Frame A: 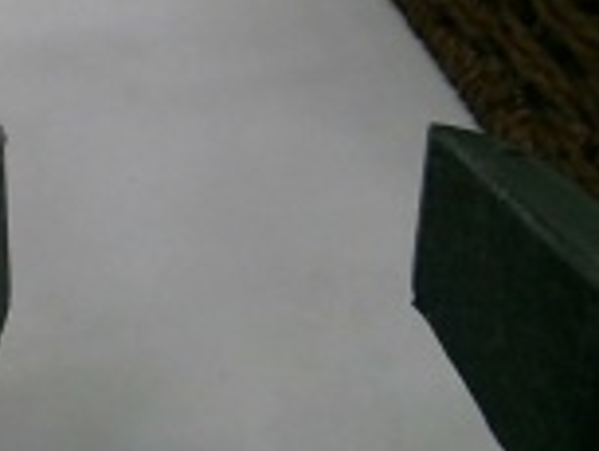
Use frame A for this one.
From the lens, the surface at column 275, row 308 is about 16.1 cm away.
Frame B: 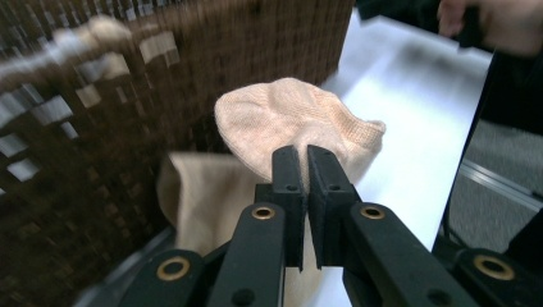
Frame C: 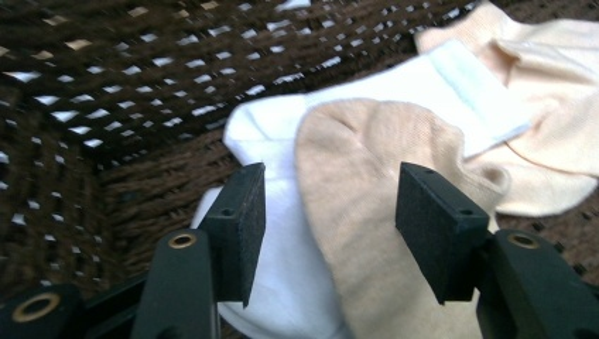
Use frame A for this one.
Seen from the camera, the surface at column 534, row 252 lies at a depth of 8.5 cm.
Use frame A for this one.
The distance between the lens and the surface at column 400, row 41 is 20.9 cm.
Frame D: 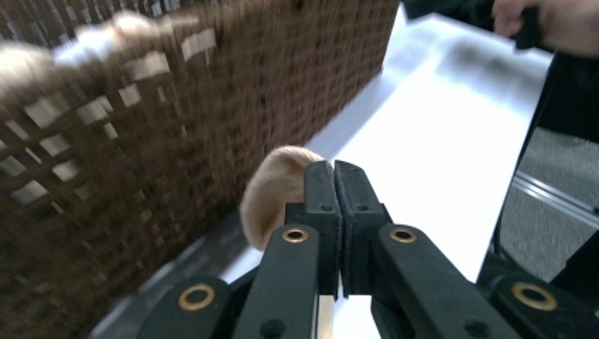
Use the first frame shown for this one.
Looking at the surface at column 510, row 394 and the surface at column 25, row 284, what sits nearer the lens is the surface at column 510, row 394.
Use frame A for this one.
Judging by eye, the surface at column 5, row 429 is 13.4 cm from the camera.
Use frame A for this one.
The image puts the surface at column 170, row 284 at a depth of 15.7 cm.
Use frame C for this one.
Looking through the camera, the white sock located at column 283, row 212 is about 13.4 cm away.
